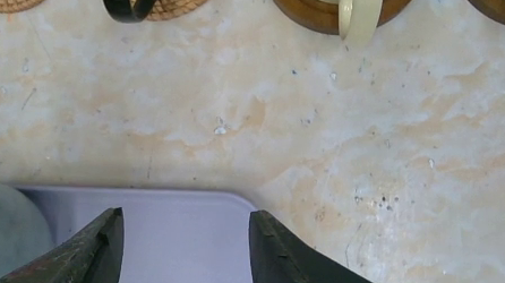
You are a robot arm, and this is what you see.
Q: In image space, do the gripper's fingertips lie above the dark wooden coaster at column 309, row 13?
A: No.
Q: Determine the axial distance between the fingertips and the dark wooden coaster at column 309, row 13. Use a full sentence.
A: The along-axis distance from the fingertips to the dark wooden coaster at column 309, row 13 works out to 17.9cm.
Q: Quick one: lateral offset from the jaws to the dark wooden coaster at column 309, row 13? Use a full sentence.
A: Centering the tool tip on the dark wooden coaster at column 309, row 13 calls for a sideways translation of 7.7cm to the right.
